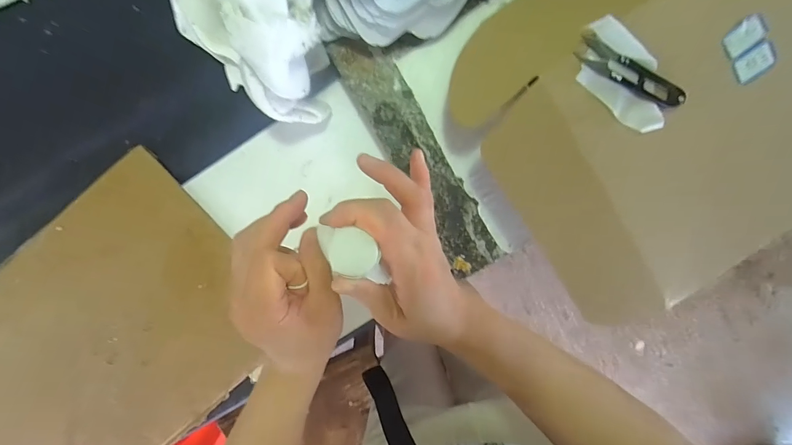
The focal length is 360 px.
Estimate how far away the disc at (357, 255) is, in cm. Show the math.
Edge pixels: (328, 255), (381, 255)
Real size ≈ 3.2 cm
Size in the image = 381 - 328 = 53 px
Distance from the camera = focal length * real size / size in the image = 360 * 3.2 / 53 = 21.7 cm
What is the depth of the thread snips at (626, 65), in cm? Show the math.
Edge pixels: (582, 36), (684, 102)
Real size ≈ 10.6 cm
Size in the image = sqrt((684 - 582)^2 + (102 - 36)^2) = 121 px
Distance from the camera = focal length * real size / size in the image = 360 * 10.6 / 121 = 31.5 cm
